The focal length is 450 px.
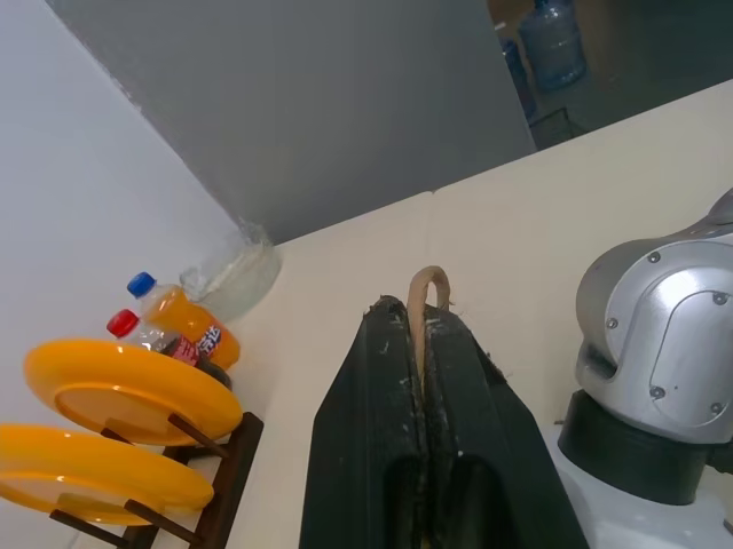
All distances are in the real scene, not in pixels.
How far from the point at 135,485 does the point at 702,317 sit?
0.35m

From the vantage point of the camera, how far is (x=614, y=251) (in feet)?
0.60

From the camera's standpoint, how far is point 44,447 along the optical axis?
0.30 meters

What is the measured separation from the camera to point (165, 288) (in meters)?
0.51

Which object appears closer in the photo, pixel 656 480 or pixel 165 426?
pixel 656 480

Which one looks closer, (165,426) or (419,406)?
(419,406)

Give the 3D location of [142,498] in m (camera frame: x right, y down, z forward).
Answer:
(-0.164, 0.163, 0.327)

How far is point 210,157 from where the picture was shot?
0.75 metres

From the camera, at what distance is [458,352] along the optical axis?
74mm

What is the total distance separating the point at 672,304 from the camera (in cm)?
15.4

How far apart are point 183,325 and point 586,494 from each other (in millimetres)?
445

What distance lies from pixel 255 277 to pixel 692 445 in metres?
0.57

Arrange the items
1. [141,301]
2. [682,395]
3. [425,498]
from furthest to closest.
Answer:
[141,301] > [682,395] > [425,498]

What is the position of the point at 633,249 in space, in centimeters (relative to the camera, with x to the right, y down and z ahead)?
(10.3, -1.0, 17.1)

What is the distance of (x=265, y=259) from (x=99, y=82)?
1.206 ft

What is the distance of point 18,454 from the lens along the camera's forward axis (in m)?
0.30

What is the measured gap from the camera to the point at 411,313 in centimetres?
8.7

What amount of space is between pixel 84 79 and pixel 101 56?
0.156 feet

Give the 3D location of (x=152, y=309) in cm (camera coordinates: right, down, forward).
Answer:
(-23.3, 3.6, 49.1)

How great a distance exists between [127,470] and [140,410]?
0.253ft

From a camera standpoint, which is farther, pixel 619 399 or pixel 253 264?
pixel 253 264

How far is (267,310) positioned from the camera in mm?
613

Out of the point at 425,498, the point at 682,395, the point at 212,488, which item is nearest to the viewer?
the point at 425,498
